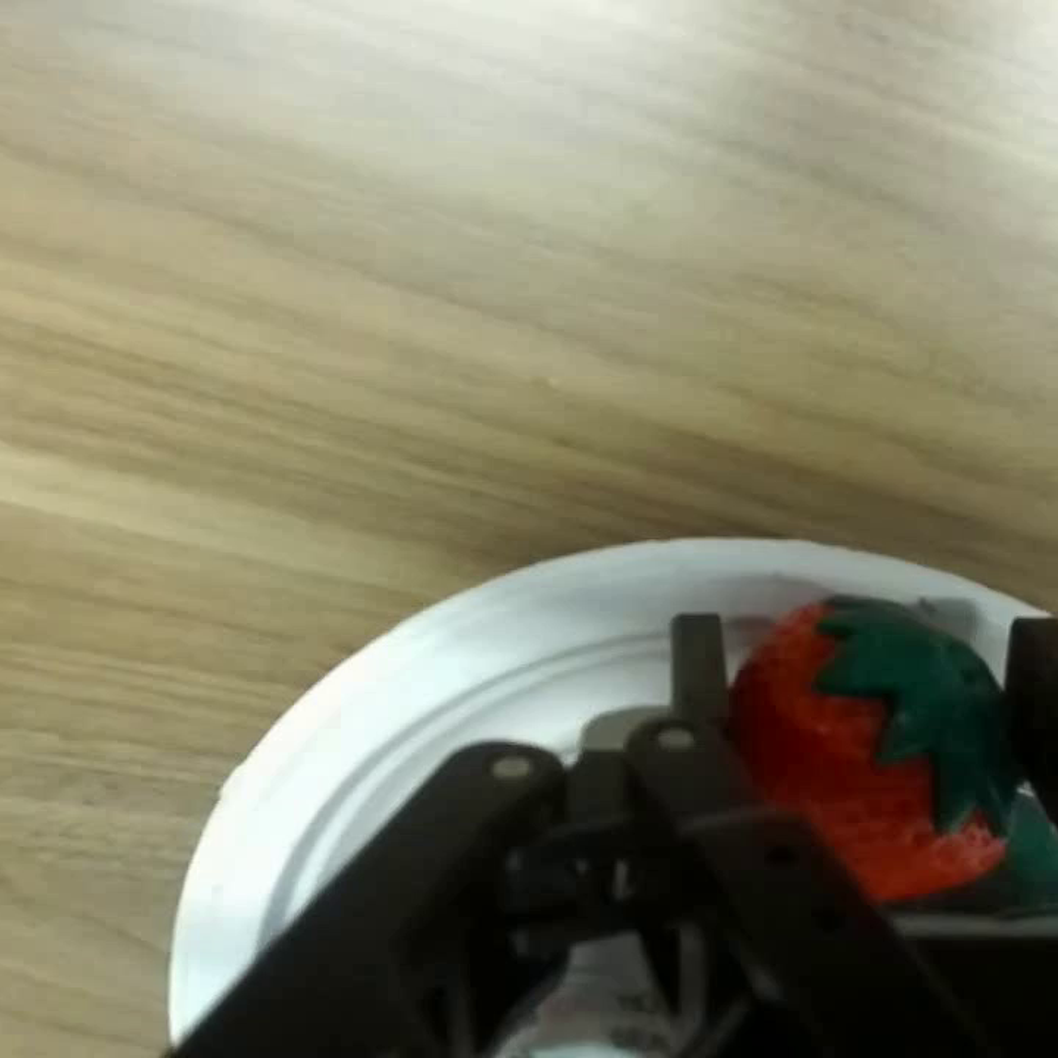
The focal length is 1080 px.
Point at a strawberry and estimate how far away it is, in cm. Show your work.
Pixel: (869, 739)
Opposite edges: (773, 632), (1004, 854)
Size in pixels = sqrt((1004 - 773)^2 + (854 - 632)^2) = 320 px
Physical size ≈ 4.5 cm
Distance = focal length * physical size / size in pixels = 1080 * 4.5 / 320 = 15.2 cm
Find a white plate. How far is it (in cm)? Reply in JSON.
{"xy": [535, 651], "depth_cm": 19.1}
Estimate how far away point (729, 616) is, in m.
0.187
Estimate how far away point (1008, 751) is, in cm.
15.3
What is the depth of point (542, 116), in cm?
18.2
